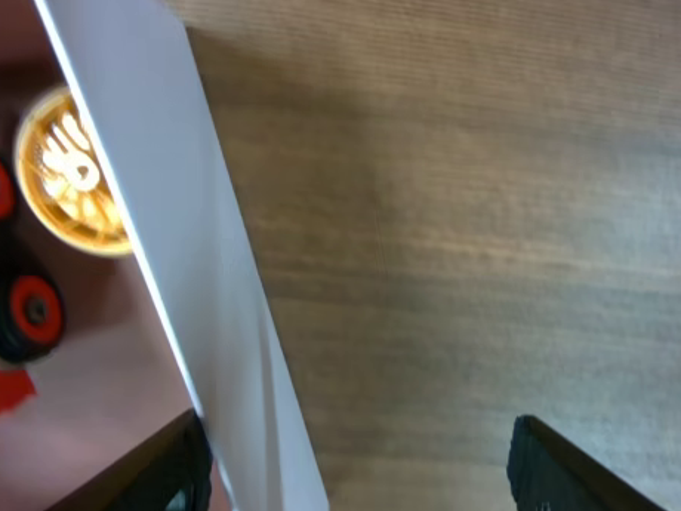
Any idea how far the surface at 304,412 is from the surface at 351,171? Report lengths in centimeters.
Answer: about 9.6 centimeters
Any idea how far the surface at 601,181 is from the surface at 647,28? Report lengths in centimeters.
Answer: about 5.5 centimeters
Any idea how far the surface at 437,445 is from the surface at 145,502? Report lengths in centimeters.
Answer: about 14.9 centimeters
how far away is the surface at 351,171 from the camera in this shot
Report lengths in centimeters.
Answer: about 17.2 centimeters
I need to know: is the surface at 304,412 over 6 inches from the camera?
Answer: yes
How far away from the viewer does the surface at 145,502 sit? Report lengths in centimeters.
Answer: about 6.9 centimeters
